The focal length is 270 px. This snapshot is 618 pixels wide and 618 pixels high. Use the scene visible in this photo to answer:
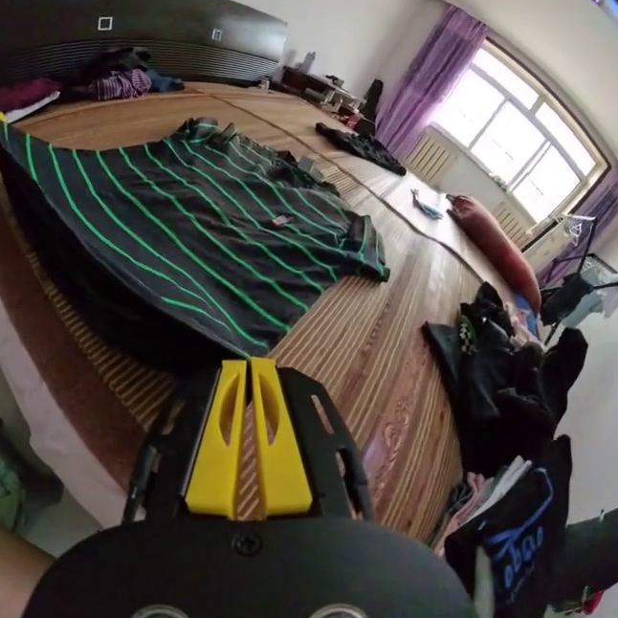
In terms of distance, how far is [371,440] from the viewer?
1.241 ft

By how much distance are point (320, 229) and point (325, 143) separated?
807 mm

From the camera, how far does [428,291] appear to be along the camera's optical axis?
2.428 ft

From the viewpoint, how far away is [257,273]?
1.576 ft

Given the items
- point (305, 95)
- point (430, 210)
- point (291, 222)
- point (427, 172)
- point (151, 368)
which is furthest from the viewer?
point (427, 172)

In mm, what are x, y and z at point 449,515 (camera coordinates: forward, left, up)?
(360, -266, -342)

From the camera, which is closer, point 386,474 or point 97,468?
point 97,468

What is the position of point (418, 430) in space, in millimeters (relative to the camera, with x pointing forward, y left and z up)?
(430, -198, -202)

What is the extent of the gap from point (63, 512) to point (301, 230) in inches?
43.70

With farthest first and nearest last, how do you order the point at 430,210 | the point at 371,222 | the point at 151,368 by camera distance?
the point at 430,210 → the point at 371,222 → the point at 151,368

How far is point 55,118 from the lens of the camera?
1.585ft

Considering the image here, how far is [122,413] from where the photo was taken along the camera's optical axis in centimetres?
25.1

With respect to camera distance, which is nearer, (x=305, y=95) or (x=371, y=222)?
(x=371, y=222)

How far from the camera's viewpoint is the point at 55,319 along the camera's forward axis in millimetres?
257

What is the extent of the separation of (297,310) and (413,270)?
18.29 inches

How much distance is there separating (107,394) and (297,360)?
28.0 cm

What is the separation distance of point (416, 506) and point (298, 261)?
49.3cm

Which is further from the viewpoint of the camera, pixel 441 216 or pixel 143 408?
pixel 441 216

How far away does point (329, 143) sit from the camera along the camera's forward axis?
122.1cm

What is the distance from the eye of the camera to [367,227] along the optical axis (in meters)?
0.78

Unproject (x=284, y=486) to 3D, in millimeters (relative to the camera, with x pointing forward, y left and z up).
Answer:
(60, 4, -45)

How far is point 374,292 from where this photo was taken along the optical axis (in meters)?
0.63

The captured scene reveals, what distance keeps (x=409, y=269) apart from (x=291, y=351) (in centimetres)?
51.3
